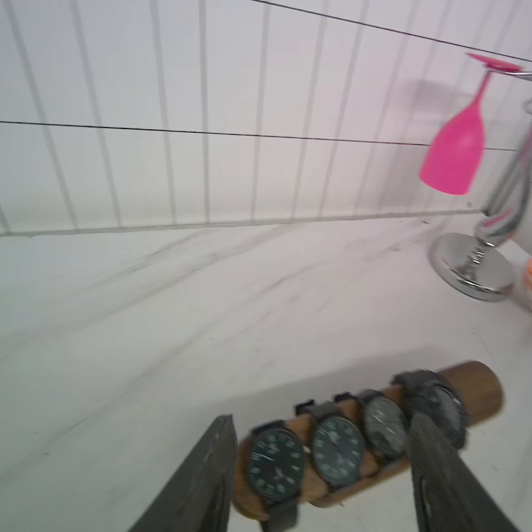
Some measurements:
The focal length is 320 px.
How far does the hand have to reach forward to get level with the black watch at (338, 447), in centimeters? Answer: 7.7 cm.
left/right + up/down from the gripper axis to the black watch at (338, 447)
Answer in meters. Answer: Right: 0.017 m, down: 0.127 m.
